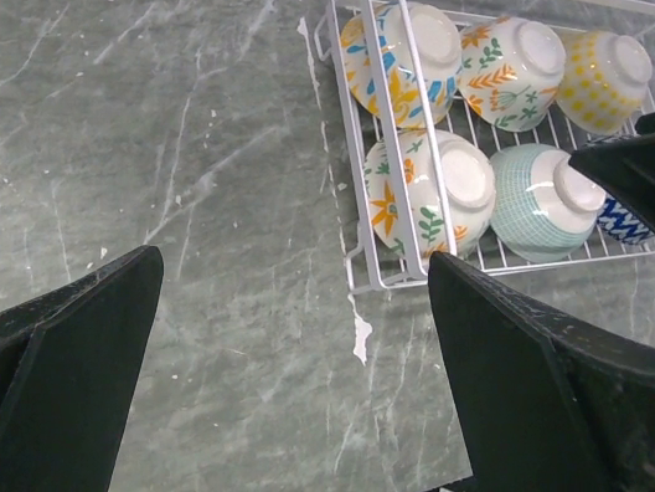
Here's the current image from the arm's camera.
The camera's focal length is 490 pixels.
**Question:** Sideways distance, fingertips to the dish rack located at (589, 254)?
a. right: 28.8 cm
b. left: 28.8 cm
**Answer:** a.

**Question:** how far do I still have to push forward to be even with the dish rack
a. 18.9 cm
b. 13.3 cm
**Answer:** a.

